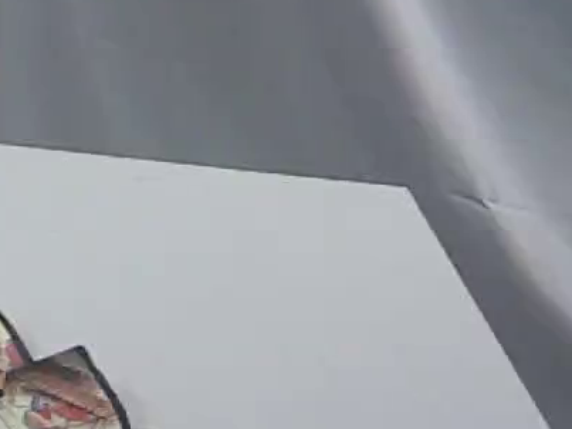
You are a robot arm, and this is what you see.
**Question:** Now find how far the spot at pixel column 27, row 374 is from the spot at pixel column 51, row 142.
[A] 100.4 cm
[B] 169.0 cm
[C] 478.9 cm
[D] 284.5 cm
**Answer:** A

**Question:** Checking: how far is the spot at pixel column 280, row 135 from my camera right now?
[A] 78.2 cm
[B] 287.4 cm
[C] 149.9 cm
[D] 40.8 cm
**Answer:** C

**Question:** Say which is nearer to the lens: the spot at pixel column 166, row 299 or the spot at pixel column 51, row 142.
[A] the spot at pixel column 166, row 299
[B] the spot at pixel column 51, row 142
**Answer:** A

**Question:** Which of the two, the spot at pixel column 27, row 374 or the spot at pixel column 466, row 34, is further from the camera?
[A] the spot at pixel column 466, row 34
[B] the spot at pixel column 27, row 374
**Answer:** A

